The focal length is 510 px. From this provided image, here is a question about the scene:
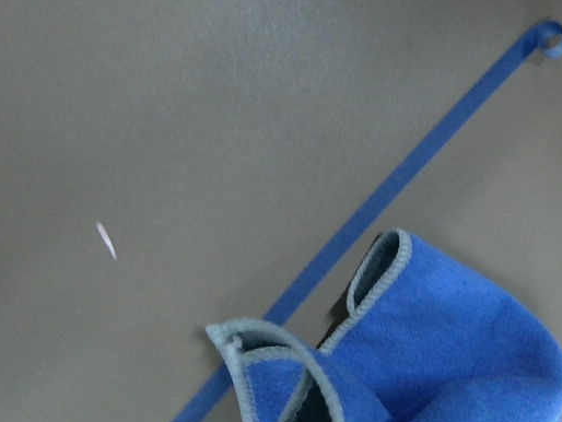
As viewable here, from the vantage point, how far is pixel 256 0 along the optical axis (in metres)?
0.214

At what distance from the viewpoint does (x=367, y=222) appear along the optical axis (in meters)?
0.239

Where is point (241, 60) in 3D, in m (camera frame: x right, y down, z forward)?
(-0.017, -0.064, 0.214)

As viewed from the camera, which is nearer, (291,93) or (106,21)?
(106,21)

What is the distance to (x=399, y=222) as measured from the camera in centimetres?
24.4

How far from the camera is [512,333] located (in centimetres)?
24.7

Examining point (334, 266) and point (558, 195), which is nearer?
point (334, 266)

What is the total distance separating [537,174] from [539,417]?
0.123m

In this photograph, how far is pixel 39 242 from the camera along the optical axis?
19.6cm

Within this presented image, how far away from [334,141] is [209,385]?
121 millimetres

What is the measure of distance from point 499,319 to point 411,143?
0.096 m

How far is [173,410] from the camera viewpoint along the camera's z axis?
0.218 m

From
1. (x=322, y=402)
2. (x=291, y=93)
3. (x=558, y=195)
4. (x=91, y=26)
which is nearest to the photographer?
(x=322, y=402)

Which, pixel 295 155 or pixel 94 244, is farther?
pixel 295 155

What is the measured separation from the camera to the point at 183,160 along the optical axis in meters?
0.210

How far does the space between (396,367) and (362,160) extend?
0.318 ft

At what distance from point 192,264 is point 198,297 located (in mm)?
15

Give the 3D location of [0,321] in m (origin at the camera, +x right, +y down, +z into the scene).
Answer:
(-0.106, 0.042, 0.195)

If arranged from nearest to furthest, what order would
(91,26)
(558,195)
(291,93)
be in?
(91,26), (291,93), (558,195)

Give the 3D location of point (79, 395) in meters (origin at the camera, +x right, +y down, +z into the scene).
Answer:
(-0.080, 0.073, 0.205)

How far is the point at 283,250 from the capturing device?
0.745 ft

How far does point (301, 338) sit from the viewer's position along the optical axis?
0.763ft

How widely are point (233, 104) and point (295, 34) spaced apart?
42mm
